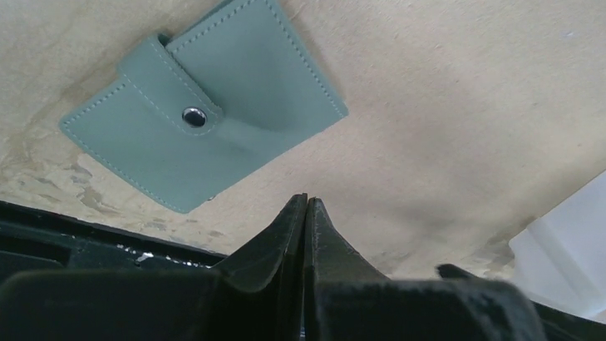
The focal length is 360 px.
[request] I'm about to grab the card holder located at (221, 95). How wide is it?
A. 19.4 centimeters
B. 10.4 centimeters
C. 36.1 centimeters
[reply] B.
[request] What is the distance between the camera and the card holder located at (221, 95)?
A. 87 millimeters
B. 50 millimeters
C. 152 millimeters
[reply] C.
